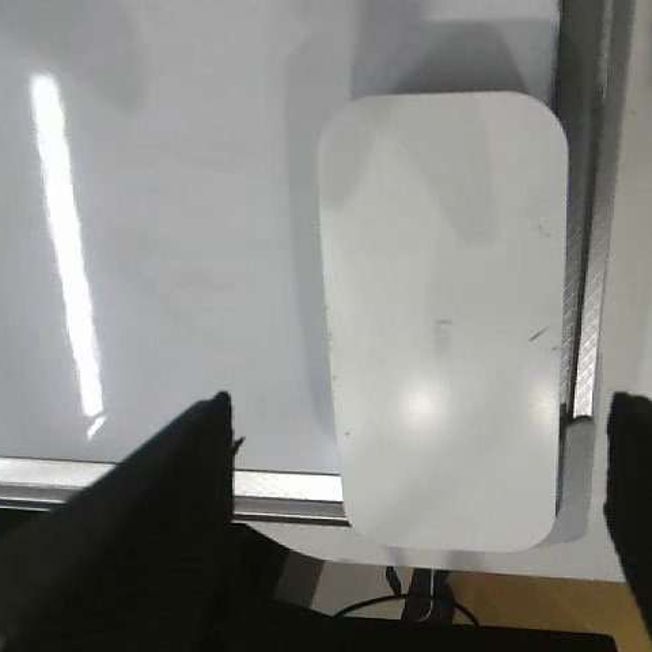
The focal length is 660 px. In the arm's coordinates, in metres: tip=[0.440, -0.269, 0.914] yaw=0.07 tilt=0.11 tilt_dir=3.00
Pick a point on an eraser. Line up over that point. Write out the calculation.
Eraser: pixel (444, 321)
Spot straight below the gripper: (436, 312)
Gap right in the image: about 0.003 m
Gap up in the image: about -0.002 m
Image right, in the arm's axes = (cos(yaw), sin(yaw)) = (cos(0.07), sin(0.07)) = (0.998, 0.070)
Image up, in the arm's axes = (-sin(yaw), cos(yaw)) = (-0.070, 0.998)
Move = gap right * image right + gap up * image up = 0.003 * (0.998, 0.070) + (-0.002) * (-0.070, 0.998) = (0.003, -0.002) m
New position = tip + move = (0.440, -0.269) + (0.003, -0.002) = (0.443, -0.271) m
Length of the move = sqrt(0.003^2 + (-0.002)^2) = 0.004 m
Lined up to begin with (within 0.02 m)? 0.004 < 0.02, so yes
